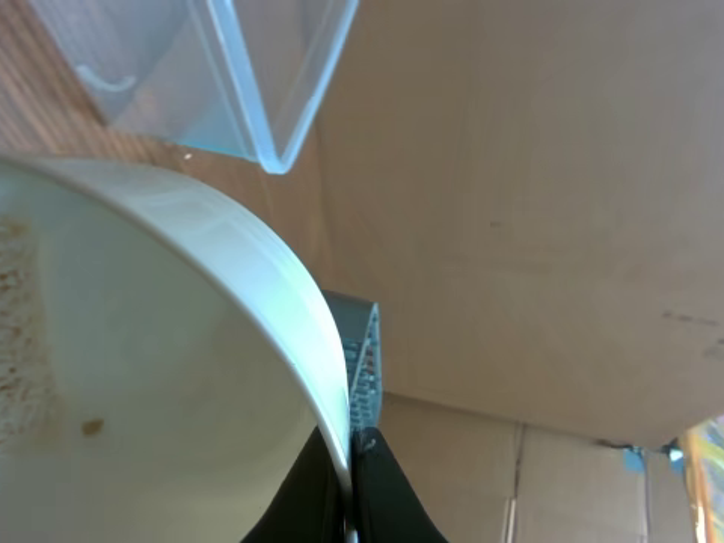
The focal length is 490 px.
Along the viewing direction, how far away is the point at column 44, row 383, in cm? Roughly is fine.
The point at column 44, row 383 sits about 13 cm away.

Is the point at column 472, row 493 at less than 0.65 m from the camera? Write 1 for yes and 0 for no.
0

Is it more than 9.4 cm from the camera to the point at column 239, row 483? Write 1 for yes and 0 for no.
1

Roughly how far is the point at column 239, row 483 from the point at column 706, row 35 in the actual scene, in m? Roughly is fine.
Straight line: 0.51 m.

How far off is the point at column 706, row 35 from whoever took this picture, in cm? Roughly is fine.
It's 42 cm away.

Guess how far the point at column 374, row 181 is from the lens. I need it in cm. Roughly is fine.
67 cm from the camera.

